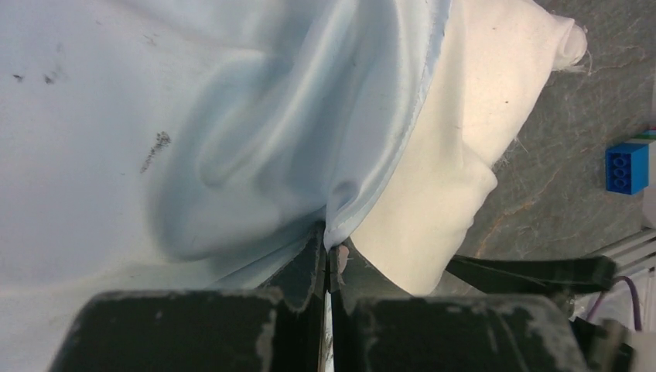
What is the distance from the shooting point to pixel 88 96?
153mm

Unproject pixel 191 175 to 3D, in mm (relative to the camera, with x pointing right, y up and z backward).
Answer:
(-69, 6, -161)

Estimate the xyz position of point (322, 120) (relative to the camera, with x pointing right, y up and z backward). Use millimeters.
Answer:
(-5, 30, -154)

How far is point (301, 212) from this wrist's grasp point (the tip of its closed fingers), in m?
0.016

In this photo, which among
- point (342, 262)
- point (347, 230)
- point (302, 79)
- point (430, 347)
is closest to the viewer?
point (430, 347)

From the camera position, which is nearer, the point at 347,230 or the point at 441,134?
the point at 347,230

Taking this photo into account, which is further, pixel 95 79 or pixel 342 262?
pixel 95 79

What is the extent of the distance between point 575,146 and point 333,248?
0.491 m

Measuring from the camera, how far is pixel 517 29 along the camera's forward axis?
167 mm

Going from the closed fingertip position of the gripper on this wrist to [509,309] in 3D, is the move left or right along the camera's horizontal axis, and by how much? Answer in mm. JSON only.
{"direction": "right", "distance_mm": 19}

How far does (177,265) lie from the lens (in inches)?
6.56

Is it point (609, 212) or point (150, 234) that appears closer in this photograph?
point (150, 234)

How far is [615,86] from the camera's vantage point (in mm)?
463

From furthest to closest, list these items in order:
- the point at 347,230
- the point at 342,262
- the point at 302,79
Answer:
the point at 302,79 → the point at 347,230 → the point at 342,262

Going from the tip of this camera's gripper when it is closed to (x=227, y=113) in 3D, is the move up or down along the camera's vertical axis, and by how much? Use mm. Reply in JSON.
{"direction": "up", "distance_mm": 54}

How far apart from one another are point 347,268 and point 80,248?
0.142m

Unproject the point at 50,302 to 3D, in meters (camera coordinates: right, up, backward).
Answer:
(-0.133, -0.054, -0.155)

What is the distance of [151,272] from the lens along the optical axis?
0.166m

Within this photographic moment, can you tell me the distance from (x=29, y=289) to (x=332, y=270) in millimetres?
154

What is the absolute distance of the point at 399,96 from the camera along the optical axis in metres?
0.132

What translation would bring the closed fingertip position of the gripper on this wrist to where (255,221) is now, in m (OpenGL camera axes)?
(-0.035, 0.002, -0.009)

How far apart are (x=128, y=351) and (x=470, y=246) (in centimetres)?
44.6

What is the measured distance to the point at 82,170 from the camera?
0.509ft

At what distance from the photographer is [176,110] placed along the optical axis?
157mm

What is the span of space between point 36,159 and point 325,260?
144 millimetres

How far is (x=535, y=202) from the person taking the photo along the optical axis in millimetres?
453

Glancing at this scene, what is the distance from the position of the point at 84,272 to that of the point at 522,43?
0.805 feet
